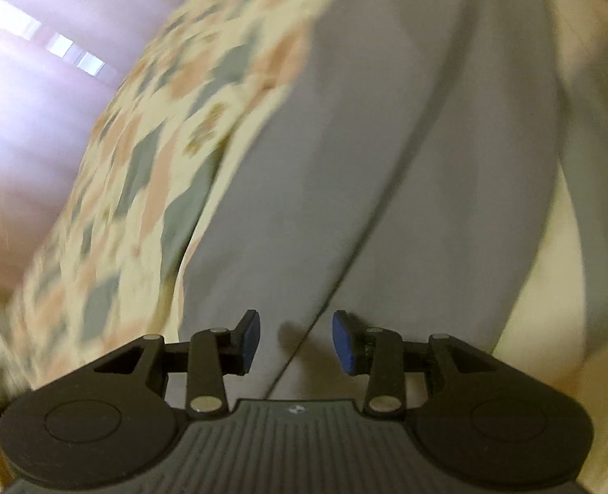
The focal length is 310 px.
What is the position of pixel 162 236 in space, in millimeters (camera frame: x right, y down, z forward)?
(-172, -12, 341)

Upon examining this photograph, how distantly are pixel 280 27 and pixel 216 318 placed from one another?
1.193 feet

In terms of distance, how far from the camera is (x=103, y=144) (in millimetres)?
751

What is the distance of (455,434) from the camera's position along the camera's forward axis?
4.7 centimetres

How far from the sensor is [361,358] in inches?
3.82

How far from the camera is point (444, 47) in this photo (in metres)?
0.154

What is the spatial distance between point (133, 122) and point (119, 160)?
0.090 meters

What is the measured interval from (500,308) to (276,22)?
425 millimetres

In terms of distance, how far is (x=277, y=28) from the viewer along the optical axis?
1.082ft

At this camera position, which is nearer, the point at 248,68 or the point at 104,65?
the point at 248,68

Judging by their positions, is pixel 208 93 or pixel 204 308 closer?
pixel 204 308

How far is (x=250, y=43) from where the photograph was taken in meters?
0.364

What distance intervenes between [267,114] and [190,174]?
0.400 ft

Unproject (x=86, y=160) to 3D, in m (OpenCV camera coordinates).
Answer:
(-0.777, -0.306, 0.849)

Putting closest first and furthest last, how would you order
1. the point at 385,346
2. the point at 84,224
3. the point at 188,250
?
the point at 385,346, the point at 188,250, the point at 84,224

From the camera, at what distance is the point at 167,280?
0.304 meters

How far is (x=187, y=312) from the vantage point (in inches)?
9.76
